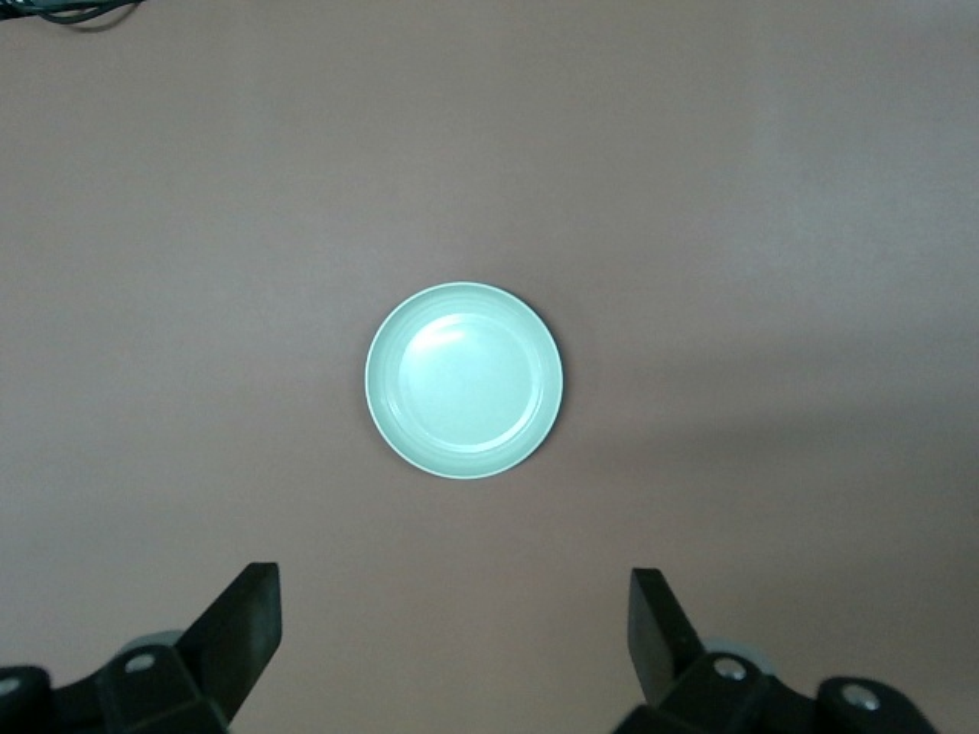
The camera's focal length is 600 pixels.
In reality, the mint green plate is 7.9 in wide.
